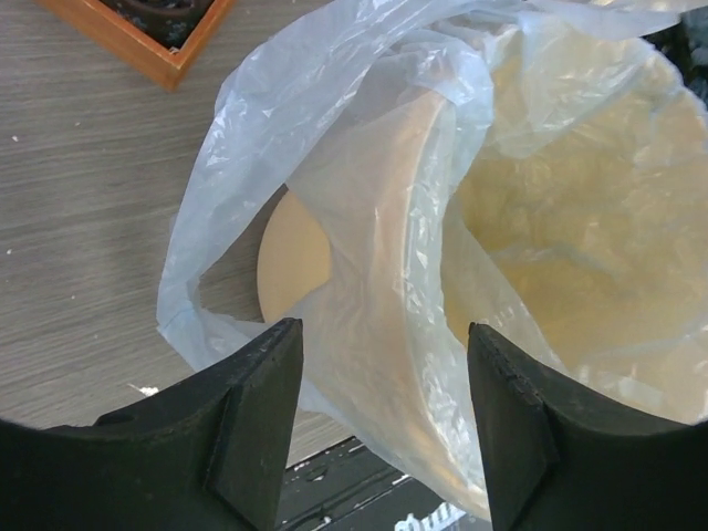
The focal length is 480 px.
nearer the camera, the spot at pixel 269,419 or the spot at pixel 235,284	The spot at pixel 269,419
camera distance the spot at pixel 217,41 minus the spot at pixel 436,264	21.4 cm
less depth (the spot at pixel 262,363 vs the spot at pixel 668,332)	The spot at pixel 262,363
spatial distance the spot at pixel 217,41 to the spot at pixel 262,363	35.0 cm
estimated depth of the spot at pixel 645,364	25.8 cm
